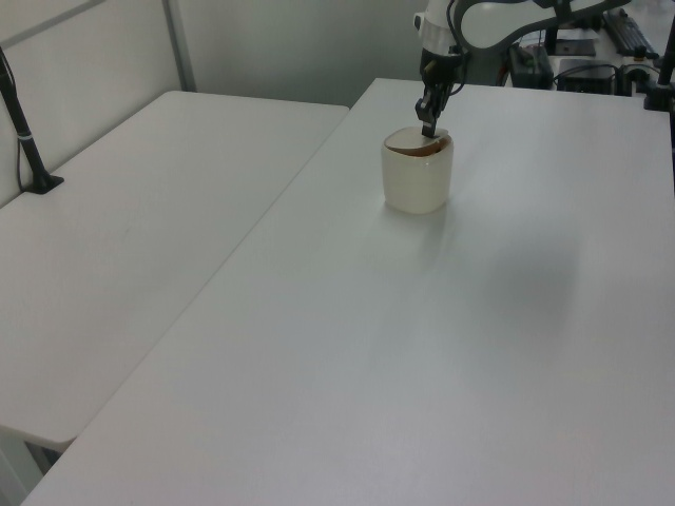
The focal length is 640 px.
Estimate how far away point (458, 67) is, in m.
1.126
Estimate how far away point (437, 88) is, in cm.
114.8
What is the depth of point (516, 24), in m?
0.928
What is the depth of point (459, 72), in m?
1.139
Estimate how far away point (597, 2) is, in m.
0.877
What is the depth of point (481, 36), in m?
0.949
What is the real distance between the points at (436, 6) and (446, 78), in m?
0.127
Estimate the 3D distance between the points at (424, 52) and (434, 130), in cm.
16.6
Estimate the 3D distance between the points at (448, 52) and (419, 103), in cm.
10.6
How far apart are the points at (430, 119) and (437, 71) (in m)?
0.096
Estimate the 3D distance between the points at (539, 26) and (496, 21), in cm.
6.1
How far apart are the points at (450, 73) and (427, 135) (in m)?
0.146
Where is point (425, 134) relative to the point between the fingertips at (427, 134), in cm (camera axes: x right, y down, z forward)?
-0.6, 0.2, -1.3
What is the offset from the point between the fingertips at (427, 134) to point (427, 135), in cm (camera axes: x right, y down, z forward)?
-0.2, 0.5, -1.4
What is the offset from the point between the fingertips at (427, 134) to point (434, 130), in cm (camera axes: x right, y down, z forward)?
1.1, -0.6, -1.0
